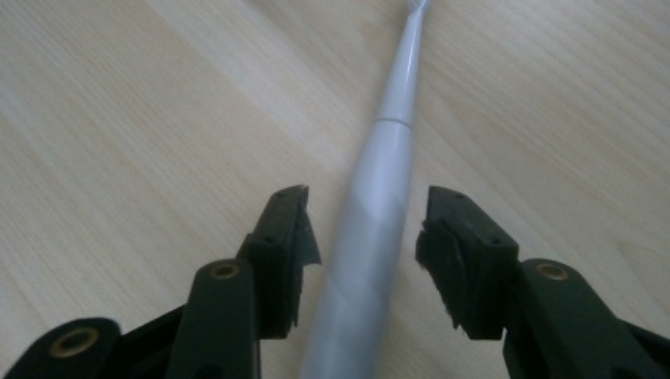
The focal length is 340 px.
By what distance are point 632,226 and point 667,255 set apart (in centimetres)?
1.7

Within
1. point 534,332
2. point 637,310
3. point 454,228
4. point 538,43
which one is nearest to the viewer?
point 534,332

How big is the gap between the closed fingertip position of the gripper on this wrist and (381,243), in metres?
0.014

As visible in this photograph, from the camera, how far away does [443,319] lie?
13.7cm

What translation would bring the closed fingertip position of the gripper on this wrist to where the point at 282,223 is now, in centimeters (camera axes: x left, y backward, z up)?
(2.1, 3.4, -0.1)

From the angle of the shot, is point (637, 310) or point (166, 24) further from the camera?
point (166, 24)

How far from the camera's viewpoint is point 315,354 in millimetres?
116

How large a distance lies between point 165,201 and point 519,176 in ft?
0.507

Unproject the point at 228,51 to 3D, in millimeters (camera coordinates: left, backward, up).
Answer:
(51, -164, 66)

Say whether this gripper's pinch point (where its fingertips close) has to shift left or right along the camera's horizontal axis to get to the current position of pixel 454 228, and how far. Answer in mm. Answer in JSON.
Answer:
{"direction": "right", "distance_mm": 20}

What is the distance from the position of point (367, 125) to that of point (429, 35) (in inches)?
2.23

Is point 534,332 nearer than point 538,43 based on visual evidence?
Yes

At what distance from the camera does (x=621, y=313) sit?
138 mm

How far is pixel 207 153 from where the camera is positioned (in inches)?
5.99

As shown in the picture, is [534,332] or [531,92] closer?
[534,332]

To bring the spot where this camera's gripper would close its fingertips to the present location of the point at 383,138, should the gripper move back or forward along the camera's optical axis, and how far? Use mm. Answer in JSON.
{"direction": "forward", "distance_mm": 31}

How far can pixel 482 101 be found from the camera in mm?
158

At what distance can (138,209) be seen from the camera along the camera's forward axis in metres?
0.146

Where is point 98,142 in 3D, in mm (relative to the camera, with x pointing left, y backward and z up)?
(106, -153, 21)

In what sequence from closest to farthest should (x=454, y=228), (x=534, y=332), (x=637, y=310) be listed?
(x=534, y=332) < (x=454, y=228) < (x=637, y=310)

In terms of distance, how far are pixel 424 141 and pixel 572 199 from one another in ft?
0.226

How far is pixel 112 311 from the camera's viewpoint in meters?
0.137

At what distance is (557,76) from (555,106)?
16 mm

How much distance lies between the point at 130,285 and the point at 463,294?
0.130 meters

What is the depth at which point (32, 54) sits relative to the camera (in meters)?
0.163

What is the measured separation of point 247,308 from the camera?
0.058 meters

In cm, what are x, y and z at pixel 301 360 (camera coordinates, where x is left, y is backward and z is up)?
(1.3, -13.4, -6.7)
